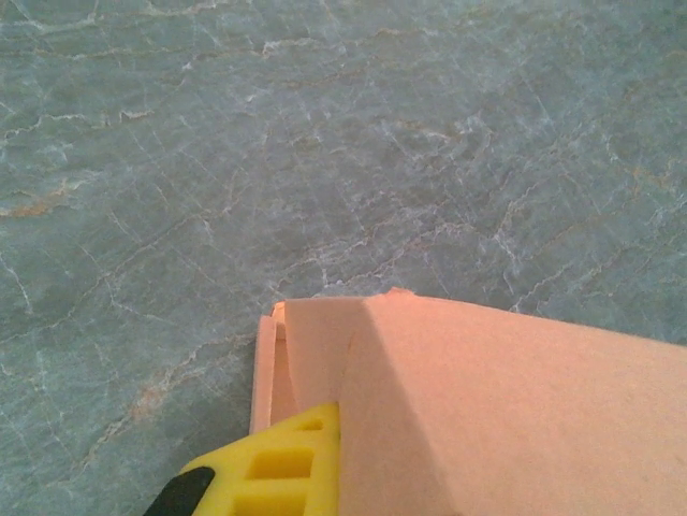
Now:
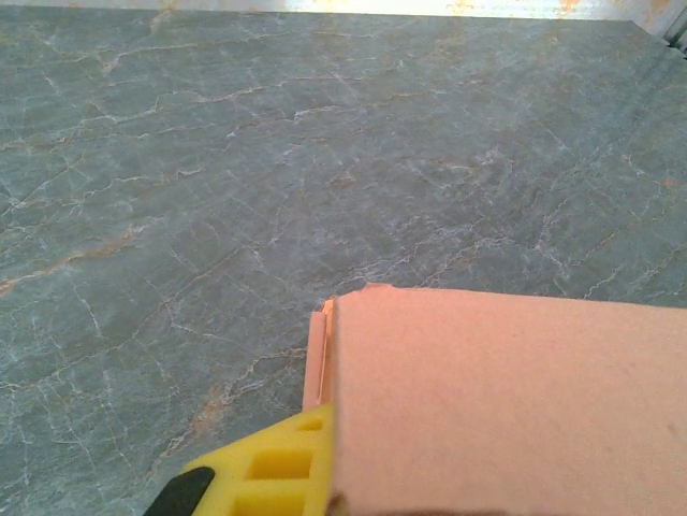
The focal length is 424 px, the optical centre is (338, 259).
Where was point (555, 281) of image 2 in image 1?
[505, 275]
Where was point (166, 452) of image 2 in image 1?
[104, 437]
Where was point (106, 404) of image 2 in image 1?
[40, 388]
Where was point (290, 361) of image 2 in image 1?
[233, 348]
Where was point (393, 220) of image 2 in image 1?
[356, 195]
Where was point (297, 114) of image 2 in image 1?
[267, 46]
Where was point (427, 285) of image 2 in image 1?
[381, 272]
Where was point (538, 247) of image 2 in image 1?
[496, 237]
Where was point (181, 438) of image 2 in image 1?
[119, 423]
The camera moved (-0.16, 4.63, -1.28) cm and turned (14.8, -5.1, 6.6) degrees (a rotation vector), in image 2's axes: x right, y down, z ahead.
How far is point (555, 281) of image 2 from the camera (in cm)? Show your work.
Match in image 1: (505, 275)
Lens distortion: small
Corrected for the turn = (505, 275) rotated by (-14.8, 5.1, -6.6) degrees = (566, 367)
Shift in y = 367 - 281 = 86 px
Pixels from centre = 367 - 259 = 108 px
Depth = (focal length * move down - pixels from centre * move ahead) / shift = (424 * 4.63 - 108 * (-1.28)) / 86 = (1963.12 - (-138.24)) / 86 = 2101.36 / 86 = 24.4 cm
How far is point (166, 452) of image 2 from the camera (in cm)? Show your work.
Match in image 1: (104, 437)
Lens distortion: small
Corrected for the turn = (104, 437) rotated by (-14.8, 5.1, -6.6) degrees = (148, 601)
Shift in y = 601 - 452 = 149 px
Pixels from centre = 601 - 259 = 342 px
Depth = (focal length * move down - pixels from centre * move ahead) / shift = (424 * 4.63 - 342 * (-1.28)) / 149 = (1963.12 - (-437.76)) / 149 = 2400.88 / 149 = 16.1 cm
